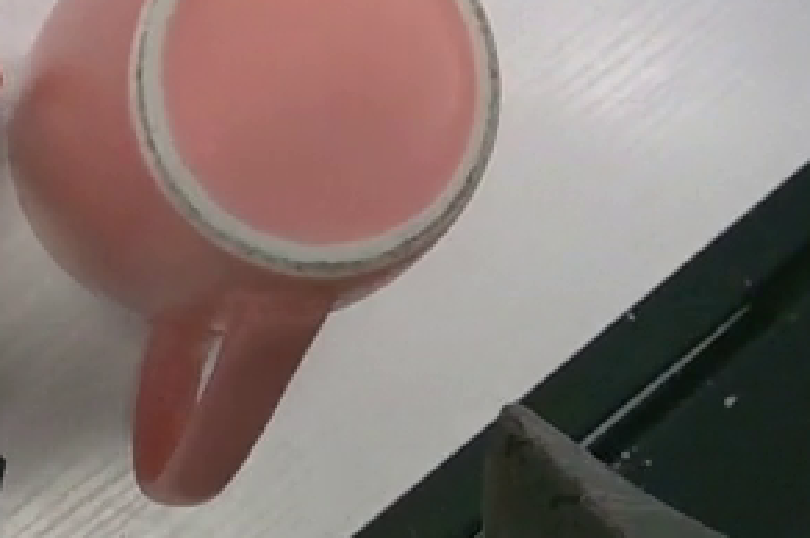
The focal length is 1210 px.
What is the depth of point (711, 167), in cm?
31.2
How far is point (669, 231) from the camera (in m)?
0.309
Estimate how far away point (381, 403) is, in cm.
29.1
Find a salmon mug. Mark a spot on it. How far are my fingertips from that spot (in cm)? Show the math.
Where the fingertips would meet: at (229, 421), depth: about 14.9 cm
Salmon mug: at (256, 106), depth: about 17.7 cm
Forward = object depth - fingertip depth = 17.7 - 14.9 = 2.8 cm
Right of the fingertips: about 0.3 cm
Down from the fingertips: about -4.3 cm
Total distance = sqrt(forward^2 + right^2 + down^2) = sqrt(2.8^2 + 0.3^2 + (-4.3)^2) = 5.1 cm
